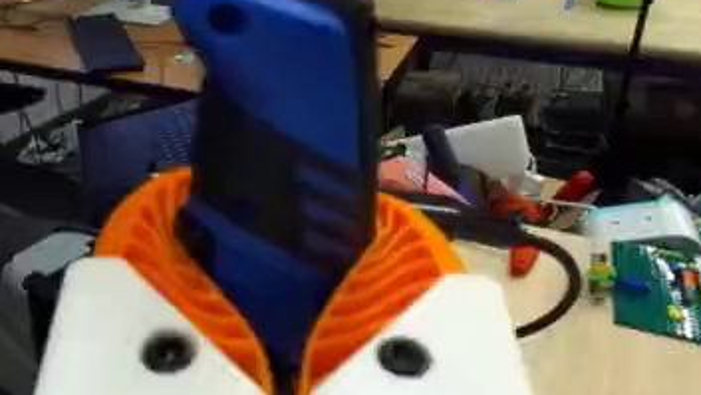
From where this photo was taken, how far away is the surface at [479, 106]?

9 ft

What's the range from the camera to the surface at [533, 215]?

3 ft

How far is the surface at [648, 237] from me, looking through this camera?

3 ft

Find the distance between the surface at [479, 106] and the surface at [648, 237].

6 ft

